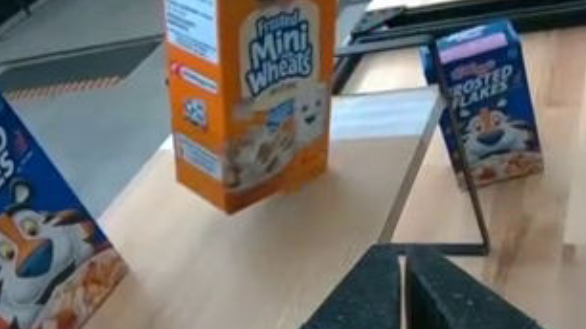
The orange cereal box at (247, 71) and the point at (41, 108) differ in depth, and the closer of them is the orange cereal box at (247, 71).
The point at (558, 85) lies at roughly fifty-eight centimetres from the camera.
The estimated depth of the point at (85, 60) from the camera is three hundred ninety-one centimetres.
